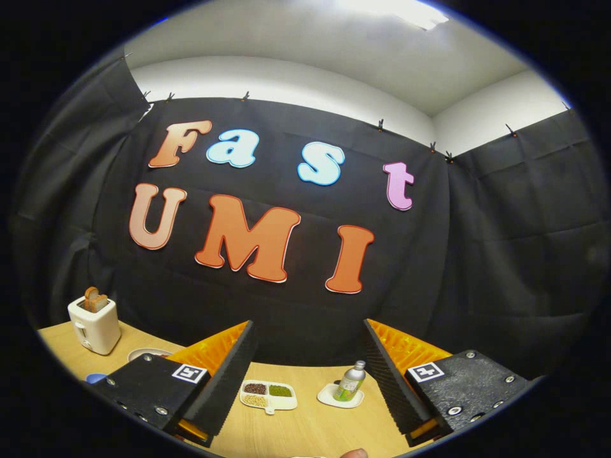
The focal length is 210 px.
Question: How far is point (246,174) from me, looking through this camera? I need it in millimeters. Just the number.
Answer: 792

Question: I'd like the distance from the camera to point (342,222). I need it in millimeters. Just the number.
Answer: 818

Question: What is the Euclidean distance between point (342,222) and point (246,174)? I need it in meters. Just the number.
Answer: 0.443

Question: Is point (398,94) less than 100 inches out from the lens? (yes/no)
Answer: Yes.

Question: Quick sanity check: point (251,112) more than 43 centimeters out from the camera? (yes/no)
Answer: Yes.

